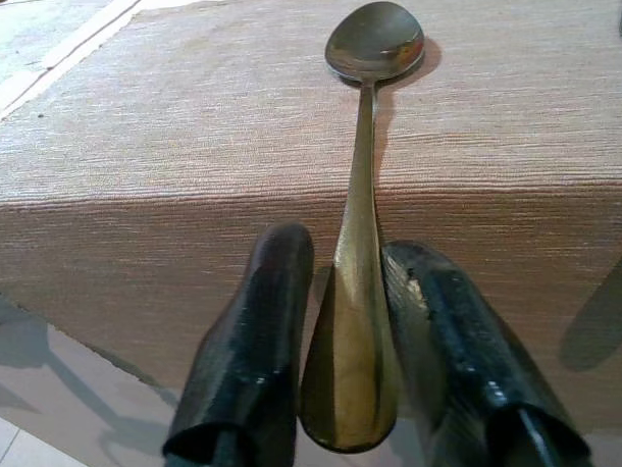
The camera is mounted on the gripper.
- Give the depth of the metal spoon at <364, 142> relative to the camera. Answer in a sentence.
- I'd say 13.1 centimetres.
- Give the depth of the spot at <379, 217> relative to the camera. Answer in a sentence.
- I'd say 12.1 centimetres.
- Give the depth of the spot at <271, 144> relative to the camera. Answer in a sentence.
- I'd say 14.3 centimetres.
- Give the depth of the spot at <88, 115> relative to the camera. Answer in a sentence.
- I'd say 18.5 centimetres.
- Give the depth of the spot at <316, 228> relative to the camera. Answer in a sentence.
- I'd say 12.6 centimetres.
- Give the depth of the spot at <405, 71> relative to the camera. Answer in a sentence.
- I'd say 17.0 centimetres.
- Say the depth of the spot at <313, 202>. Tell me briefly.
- Maybe 12.2 centimetres.
